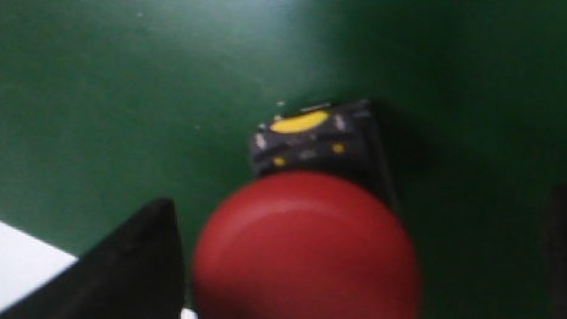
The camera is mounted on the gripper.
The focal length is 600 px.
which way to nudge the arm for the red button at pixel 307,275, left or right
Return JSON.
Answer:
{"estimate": "left"}
